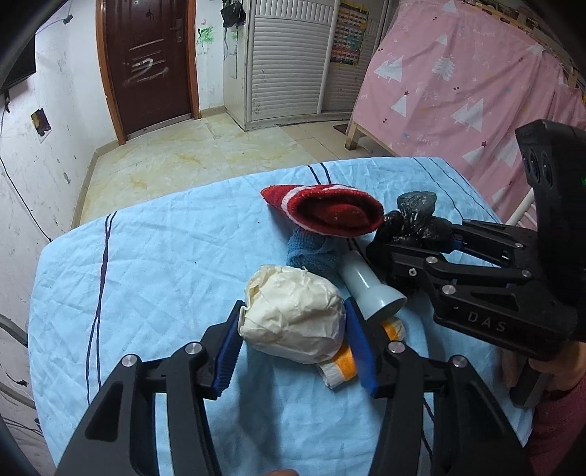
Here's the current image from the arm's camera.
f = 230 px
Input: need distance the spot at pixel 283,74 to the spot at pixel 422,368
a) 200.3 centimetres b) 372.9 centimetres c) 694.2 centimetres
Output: a)
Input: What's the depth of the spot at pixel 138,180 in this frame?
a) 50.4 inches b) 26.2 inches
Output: a)
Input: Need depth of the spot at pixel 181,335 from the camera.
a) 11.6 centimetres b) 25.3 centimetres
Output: a)
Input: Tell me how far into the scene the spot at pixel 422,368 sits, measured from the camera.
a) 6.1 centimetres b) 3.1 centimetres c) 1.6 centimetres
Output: a)
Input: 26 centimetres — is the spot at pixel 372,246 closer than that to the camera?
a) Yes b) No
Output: a)
